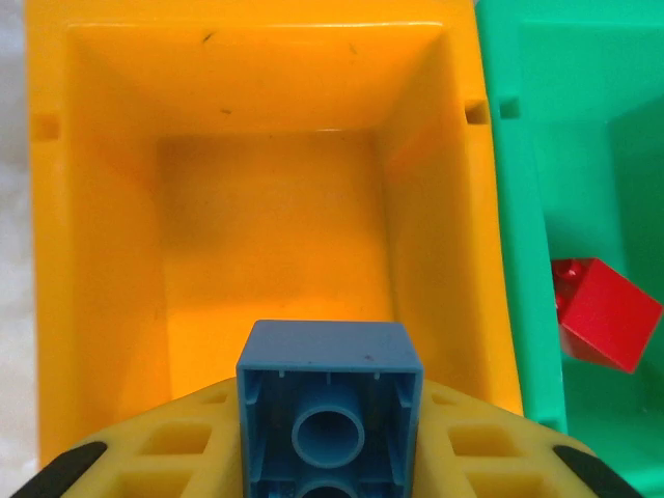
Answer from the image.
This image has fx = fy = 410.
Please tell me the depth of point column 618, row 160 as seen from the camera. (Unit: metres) Somewhere near 0.201 metres.
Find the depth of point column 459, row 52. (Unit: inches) That's 4.5 inches.
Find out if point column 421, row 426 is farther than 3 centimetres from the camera Yes.
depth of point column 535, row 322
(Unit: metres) I'd estimate 0.111 metres.
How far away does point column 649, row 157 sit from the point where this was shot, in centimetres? The camera is 18.6 centimetres from point column 649, row 157.
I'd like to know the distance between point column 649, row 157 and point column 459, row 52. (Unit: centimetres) I get 13.2 centimetres.
